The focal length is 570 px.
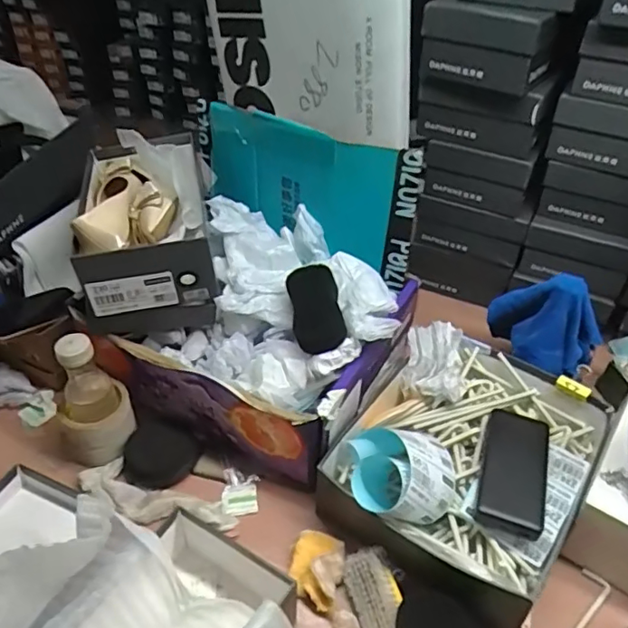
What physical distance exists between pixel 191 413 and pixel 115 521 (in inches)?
7.99

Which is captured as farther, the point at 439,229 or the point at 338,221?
the point at 439,229

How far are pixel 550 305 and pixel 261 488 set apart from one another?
465mm

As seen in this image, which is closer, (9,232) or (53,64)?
(9,232)

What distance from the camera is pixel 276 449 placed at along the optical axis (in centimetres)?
71.1

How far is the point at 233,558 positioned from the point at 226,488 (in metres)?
0.09

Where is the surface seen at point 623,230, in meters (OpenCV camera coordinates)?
(0.468, -0.127, 0.858)

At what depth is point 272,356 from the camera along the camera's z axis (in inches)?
27.77

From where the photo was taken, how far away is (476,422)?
75.2 cm

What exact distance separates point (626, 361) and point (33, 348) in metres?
0.85

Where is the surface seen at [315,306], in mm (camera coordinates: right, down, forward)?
(2, -10, 716)

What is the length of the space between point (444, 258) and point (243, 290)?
0.42 meters

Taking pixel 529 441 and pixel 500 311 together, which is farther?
pixel 500 311

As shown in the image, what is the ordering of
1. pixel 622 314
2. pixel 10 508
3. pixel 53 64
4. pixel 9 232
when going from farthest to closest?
1. pixel 53 64
2. pixel 622 314
3. pixel 9 232
4. pixel 10 508

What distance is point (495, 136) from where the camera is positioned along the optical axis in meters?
0.86

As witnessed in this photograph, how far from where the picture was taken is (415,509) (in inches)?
23.99

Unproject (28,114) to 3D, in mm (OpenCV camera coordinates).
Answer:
(-436, -305, 866)

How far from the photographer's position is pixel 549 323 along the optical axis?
0.79 metres

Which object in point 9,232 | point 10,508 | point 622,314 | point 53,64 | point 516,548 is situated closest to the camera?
point 516,548

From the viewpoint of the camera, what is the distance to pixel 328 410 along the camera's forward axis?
0.64m

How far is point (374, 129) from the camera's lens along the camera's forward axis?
0.72 metres

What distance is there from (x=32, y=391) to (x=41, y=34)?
6.953ft

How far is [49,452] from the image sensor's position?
75.1 centimetres
